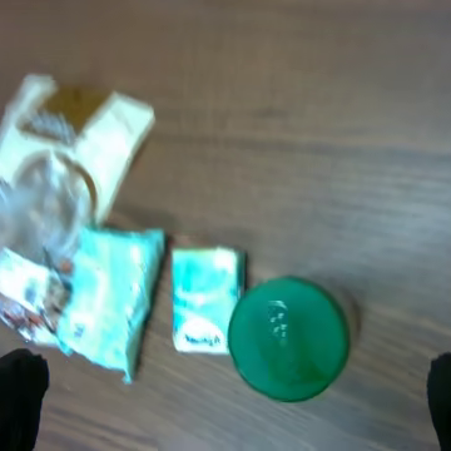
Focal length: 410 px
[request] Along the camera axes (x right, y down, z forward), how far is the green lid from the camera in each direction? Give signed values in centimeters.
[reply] (2.4, 5.6, 21.8)
